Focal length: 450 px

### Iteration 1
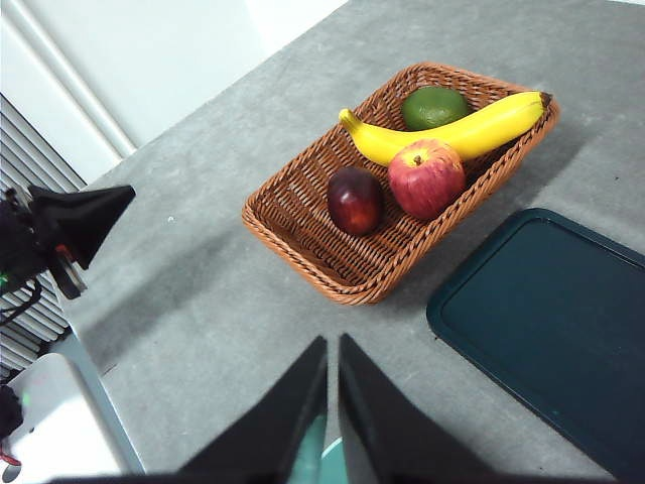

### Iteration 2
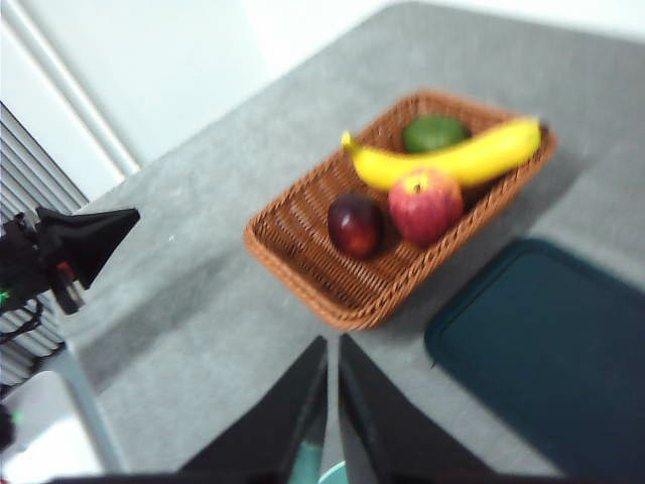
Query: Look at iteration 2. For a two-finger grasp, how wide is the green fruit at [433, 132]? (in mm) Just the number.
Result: 66
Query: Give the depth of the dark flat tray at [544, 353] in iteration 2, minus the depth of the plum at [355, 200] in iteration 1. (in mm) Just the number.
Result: -56
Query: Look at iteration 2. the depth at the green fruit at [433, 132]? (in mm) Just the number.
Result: 493
